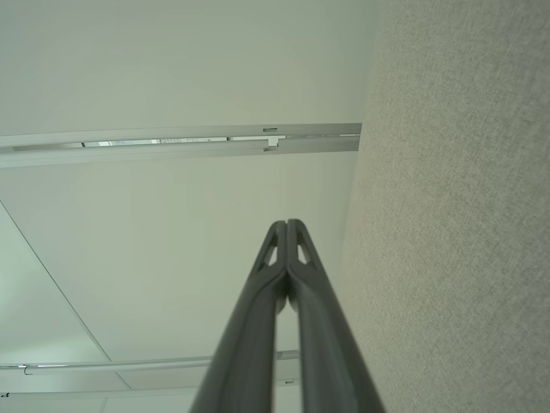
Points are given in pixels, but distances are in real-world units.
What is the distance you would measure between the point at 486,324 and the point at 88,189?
819mm

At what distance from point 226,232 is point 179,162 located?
0.770 feet

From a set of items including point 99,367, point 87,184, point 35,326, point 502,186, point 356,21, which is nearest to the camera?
point 502,186

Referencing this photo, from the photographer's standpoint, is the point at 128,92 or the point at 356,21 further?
the point at 128,92

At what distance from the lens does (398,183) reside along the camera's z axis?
0.853 ft

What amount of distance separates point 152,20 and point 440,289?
63.0 centimetres

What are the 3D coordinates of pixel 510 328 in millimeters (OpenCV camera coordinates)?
(126, 65, 147)

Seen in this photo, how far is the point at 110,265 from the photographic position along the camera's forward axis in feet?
2.807

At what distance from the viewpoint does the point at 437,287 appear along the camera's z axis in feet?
0.674

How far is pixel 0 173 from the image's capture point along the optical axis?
0.681m

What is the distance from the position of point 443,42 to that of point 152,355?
1.346 meters

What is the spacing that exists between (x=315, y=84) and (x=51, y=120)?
0.593 meters

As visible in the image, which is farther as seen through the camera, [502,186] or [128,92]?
[128,92]

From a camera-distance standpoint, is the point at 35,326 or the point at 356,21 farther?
the point at 35,326

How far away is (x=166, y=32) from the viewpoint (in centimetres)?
53.6

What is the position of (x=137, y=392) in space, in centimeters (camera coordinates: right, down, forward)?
(-60.2, 81.8, 122.6)

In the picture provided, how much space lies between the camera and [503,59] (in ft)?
0.471

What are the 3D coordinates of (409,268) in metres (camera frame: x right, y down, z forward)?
(0.116, 0.054, 0.243)

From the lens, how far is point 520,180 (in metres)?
0.138

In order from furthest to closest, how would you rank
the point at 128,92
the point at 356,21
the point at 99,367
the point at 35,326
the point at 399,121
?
the point at 99,367 → the point at 35,326 → the point at 128,92 → the point at 356,21 → the point at 399,121

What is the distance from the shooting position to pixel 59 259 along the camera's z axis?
0.840 metres

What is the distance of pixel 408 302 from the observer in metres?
0.248

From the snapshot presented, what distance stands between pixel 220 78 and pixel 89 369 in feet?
4.090
